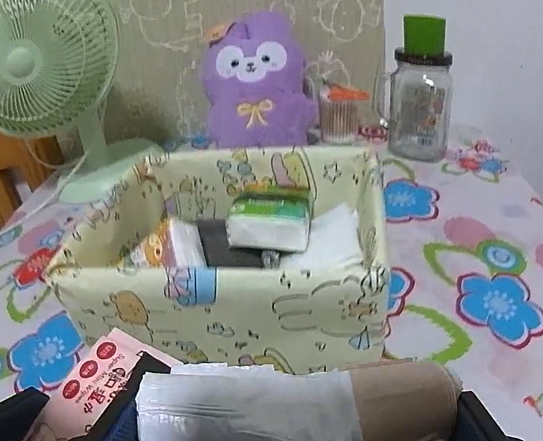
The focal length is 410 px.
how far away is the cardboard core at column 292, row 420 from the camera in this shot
It's roughly 95 mm from the lens.

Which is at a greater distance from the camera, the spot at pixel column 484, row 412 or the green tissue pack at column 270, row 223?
Farther: the green tissue pack at column 270, row 223

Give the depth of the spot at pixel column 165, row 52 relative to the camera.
That's 582 mm.

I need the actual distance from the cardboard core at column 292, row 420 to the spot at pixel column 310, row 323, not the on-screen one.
That's roughly 107 mm.

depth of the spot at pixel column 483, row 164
Close to 485 mm.

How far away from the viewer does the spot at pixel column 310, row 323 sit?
Approximately 201 mm.

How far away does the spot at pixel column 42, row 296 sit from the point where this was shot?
355 mm, roughly.

